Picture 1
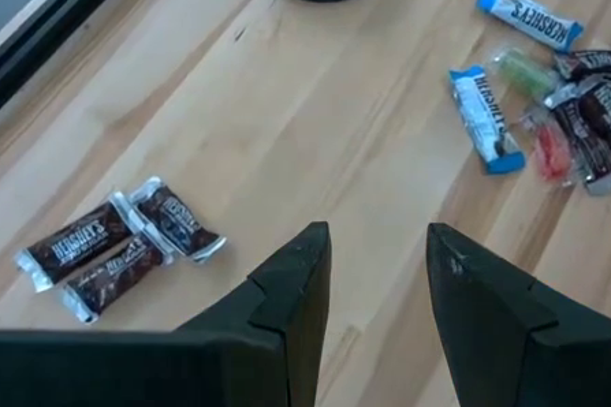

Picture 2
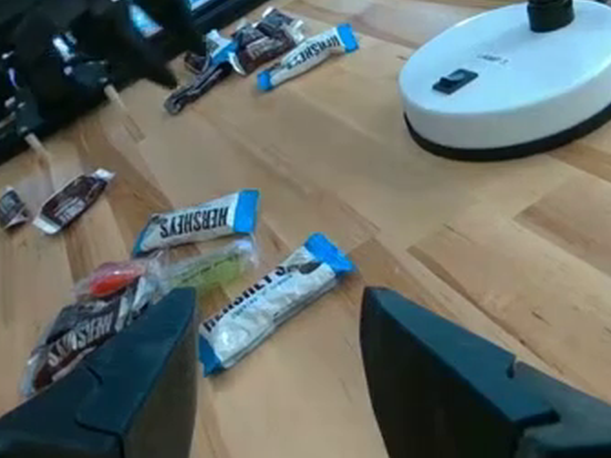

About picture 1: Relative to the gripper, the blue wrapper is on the right.
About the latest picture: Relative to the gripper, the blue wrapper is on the left.
